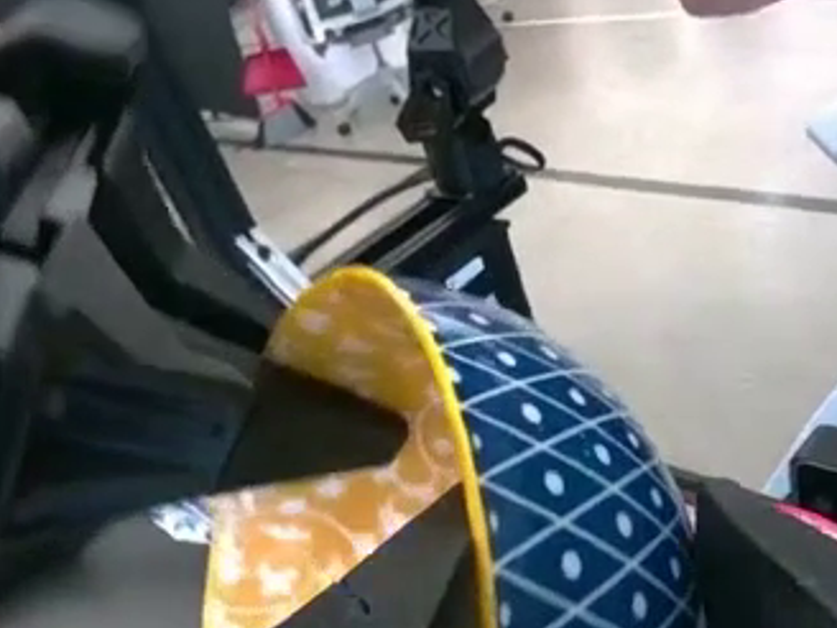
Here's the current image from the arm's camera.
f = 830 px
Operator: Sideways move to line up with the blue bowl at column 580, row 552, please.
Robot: 0.004 metres to the left
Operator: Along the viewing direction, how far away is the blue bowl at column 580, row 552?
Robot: ~0.091 metres
